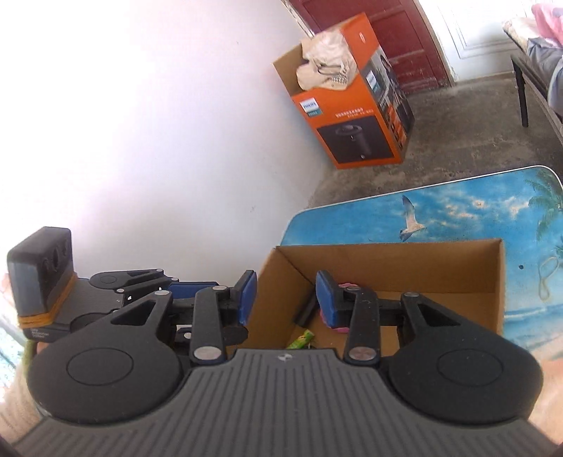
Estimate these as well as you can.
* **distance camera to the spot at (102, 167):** 71.6 cm
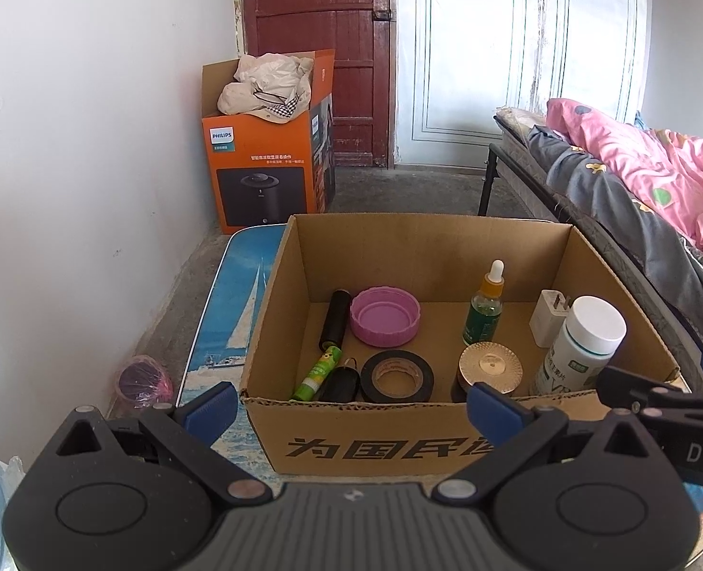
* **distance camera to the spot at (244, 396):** 17.8 cm
